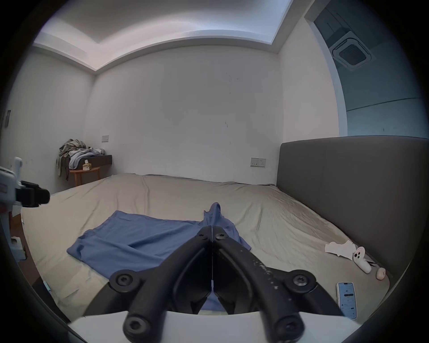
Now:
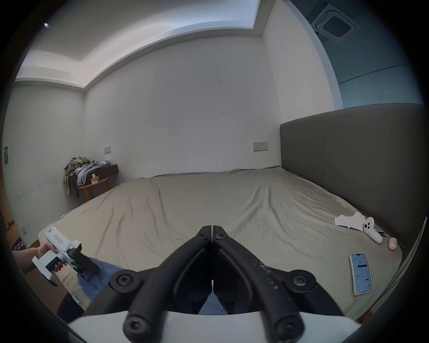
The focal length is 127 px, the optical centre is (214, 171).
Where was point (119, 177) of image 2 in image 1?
[111, 169]
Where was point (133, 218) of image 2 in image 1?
[117, 214]
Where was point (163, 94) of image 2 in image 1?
[170, 94]
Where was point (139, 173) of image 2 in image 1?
[132, 168]
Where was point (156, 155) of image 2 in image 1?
[153, 153]
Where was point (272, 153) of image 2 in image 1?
[268, 171]
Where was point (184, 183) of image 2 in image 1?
[175, 186]
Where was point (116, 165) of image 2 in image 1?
[110, 156]
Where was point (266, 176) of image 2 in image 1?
[260, 193]
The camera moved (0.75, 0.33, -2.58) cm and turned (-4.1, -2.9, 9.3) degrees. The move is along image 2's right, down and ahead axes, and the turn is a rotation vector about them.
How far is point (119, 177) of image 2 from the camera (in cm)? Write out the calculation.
Same point in image 1: (111, 169)
Lens distortion: too large to triangulate
Depth ≈ 161.1 cm
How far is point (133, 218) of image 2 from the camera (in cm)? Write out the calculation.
Same point in image 1: (117, 214)
Lens distortion: too large to triangulate
Depth ≈ 57.3 cm
